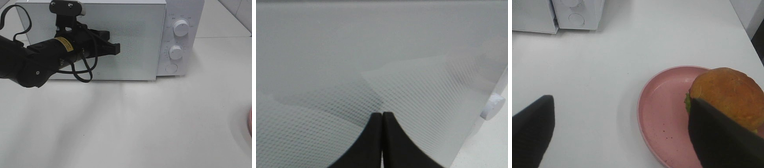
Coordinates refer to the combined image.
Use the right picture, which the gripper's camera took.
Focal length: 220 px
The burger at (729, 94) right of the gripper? Yes.
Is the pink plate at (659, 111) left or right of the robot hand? Right.
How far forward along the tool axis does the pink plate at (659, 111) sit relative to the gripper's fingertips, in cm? About 21.8cm.
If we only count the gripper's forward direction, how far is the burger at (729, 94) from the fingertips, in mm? About 151mm.
